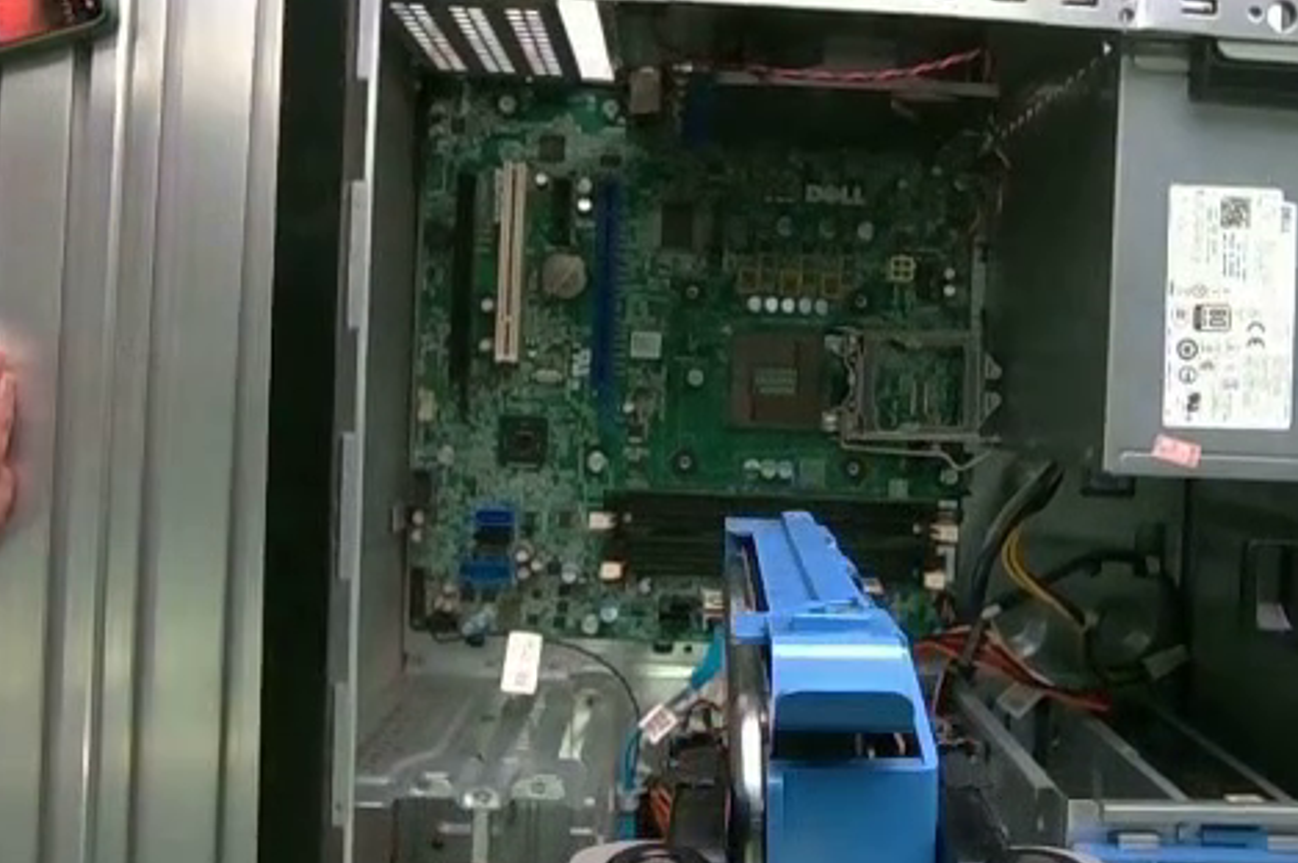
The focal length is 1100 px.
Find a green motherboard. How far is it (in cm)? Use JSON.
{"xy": [690, 325], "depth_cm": 48.5}
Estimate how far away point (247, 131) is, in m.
0.49
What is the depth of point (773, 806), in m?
0.13
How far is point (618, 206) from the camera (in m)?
0.48
